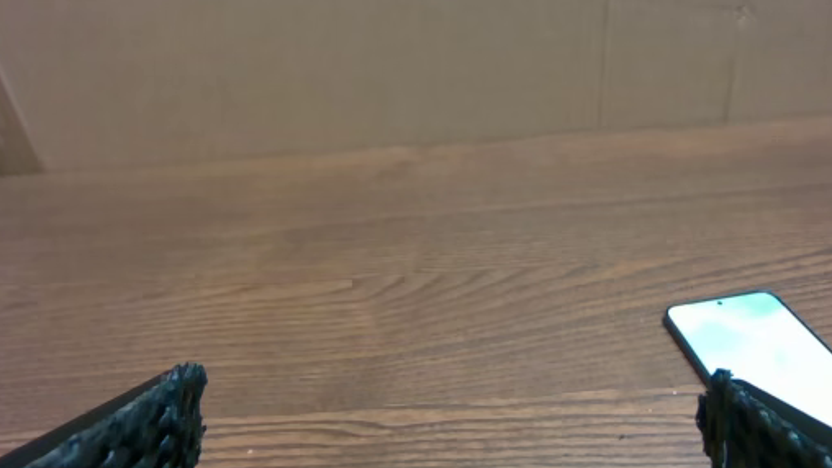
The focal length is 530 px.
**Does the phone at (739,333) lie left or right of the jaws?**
Right.

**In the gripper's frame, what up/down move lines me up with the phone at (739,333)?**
13.4 centimetres down.

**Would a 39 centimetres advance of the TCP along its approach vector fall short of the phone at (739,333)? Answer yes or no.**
No.

